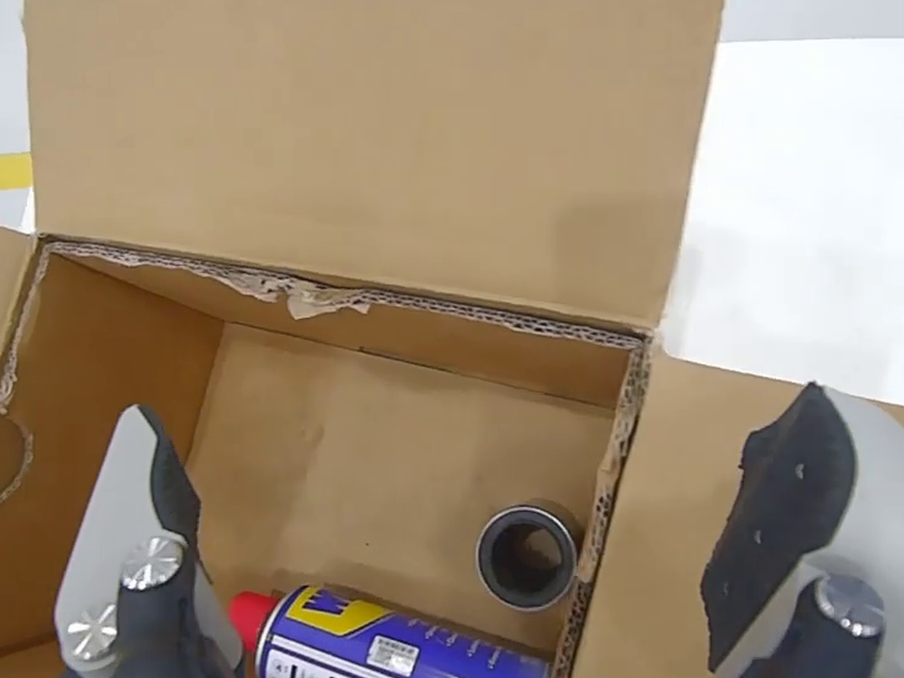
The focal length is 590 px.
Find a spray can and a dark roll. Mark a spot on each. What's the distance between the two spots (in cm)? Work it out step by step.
Spray can: at (401, 673), depth ≈ 30.9 cm
Dark roll: at (525, 556), depth ≈ 32.2 cm
Offset in the image plane ≈ 8.8 cm
Depth offset = 32.2 − 30.9 = 1.3 cm
Total distance = √(offset in the image plane² + depth offset²) = √(8.8² + 1.3²) = 8.9 cm
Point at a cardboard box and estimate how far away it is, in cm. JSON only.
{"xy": [369, 115], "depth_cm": 21.9}
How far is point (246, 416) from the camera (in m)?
0.42
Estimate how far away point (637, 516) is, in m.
0.20
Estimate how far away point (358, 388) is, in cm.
40.5
